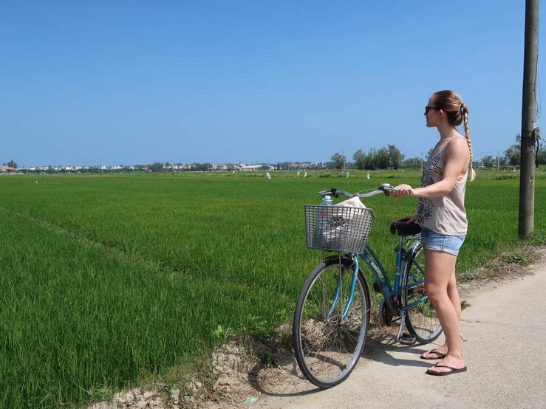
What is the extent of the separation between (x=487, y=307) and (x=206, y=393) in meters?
3.15

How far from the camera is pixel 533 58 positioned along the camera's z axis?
8.66 meters

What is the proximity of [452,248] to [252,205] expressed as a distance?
16402mm

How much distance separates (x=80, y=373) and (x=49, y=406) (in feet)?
0.90

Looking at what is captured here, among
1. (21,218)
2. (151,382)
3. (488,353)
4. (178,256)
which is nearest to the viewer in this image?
(151,382)

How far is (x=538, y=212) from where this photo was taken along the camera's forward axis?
46.4 ft

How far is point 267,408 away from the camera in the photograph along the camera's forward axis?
119 inches

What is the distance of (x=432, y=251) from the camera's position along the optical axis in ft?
11.0

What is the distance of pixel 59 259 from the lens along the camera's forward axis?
7179mm

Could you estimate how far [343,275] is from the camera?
3348 millimetres

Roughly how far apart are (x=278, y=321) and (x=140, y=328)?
1082 mm

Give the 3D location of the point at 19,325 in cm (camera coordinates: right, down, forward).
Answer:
(-186, 89, 377)

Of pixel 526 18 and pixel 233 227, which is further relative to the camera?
pixel 233 227

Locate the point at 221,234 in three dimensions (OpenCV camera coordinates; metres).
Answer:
(-1.03, 0.60, 10.24)

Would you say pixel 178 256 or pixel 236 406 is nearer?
pixel 236 406

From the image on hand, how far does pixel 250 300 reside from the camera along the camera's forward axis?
4744 millimetres

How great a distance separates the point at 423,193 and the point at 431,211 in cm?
34

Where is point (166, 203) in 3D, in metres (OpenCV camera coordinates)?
(-4.37, -0.04, 21.05)

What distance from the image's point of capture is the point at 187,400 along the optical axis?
297 cm

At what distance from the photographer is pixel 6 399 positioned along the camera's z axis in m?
2.68

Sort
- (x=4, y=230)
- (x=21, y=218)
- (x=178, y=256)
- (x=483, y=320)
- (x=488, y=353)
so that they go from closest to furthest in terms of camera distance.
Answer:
(x=488, y=353), (x=483, y=320), (x=178, y=256), (x=4, y=230), (x=21, y=218)

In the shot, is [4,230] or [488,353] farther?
[4,230]

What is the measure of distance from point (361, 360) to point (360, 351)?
28cm
